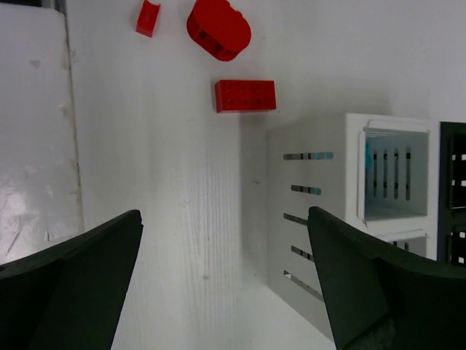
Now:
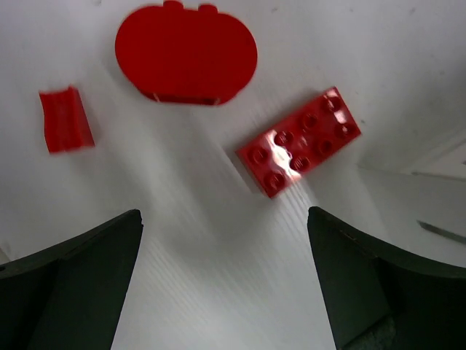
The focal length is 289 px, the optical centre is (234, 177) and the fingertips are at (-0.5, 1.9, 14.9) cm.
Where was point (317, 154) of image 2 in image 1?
[252, 102]
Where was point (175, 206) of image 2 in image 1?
[171, 92]
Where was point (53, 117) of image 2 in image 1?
[144, 13]
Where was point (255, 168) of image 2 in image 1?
[222, 91]
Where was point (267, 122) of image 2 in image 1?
[236, 79]
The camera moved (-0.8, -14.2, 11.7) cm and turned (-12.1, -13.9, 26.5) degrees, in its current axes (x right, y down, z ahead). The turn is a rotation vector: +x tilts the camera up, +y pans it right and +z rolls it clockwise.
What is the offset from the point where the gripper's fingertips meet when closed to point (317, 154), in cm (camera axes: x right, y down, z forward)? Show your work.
Match in image 1: (252, 102)
Lens distortion: small
Corrected for the turn = (252, 102) rotated by (12.1, 13.9, -26.5) degrees = (272, 13)
Shift in y = 13 − 154 = -141 px
Pixels from centre = 13 − 177 = -164 px
Depth = (focal length × move down − pixels from centre × move ahead) / shift = (289 × (-14.2) − (-164) × 11.7) / (-141) = (-4103.8 − (-1918.8)) / (-141) = -2185 / (-141) = 15.5 cm
Right of the camera = (x − centre x) × depth / focal length = (317 − 234) × 15.5 / 289 = 4.5 cm
Down from the camera = (y − centre y) × depth / focal length = (154 − 177) × 15.5 / 289 = -1.2 cm
From the fingertips = (right, down, depth) − fingertips = (4.5, -1.2, 15.5) − (-0.5, 1.9, 14.9) = (5.0, -3.1, 0.6) cm
Between the fingers? no
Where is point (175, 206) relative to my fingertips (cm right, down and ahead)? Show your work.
Match in image 1: (171, 92)
Lens distortion: small
Corrected for the turn = (171, 92) rotated by (12.1, 13.9, -26.5) degrees = (191, 51)
Shift in y = 51 − 206 = -155 px
Pixels from centre = 51 − 177 = -126 px
Depth = (focal length × move down − pixels from centre × move ahead) / shift = (289 × (-14.2) − (-126) × 11.7) / (-155) = (-4103.8 − (-1474.2)) / (-155) = -2629.6 / (-155) = 17.0 cm
Right of the camera = (x − centre x) × depth / focal length = (175 − 234) × 17.0 / 289 = -3.5 cm
Down from the camera = (y − centre y) × depth / focal length = (206 − 177) × 17.0 / 289 = 1.7 cm
From the fingertips = (right, down, depth) − fingertips = (-3.5, 1.7, 17.0) − (-0.5, 1.9, 14.9) = (-3.0, -0.2, 2.1) cm
Between the fingers? maybe
